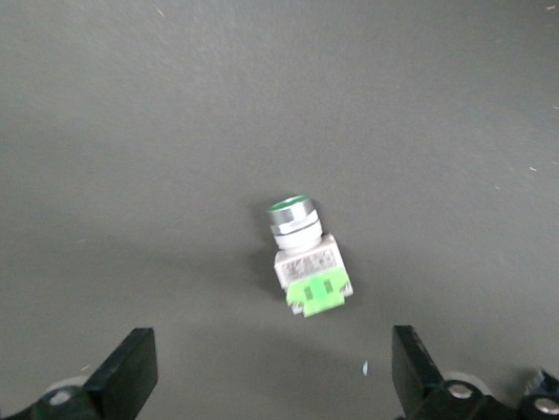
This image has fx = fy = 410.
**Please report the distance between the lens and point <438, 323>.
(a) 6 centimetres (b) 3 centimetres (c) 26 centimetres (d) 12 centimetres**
(c) 26 centimetres

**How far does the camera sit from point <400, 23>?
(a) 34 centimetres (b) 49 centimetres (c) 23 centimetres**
(c) 23 centimetres

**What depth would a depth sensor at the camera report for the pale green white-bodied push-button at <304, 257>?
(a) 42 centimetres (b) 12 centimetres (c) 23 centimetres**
(c) 23 centimetres

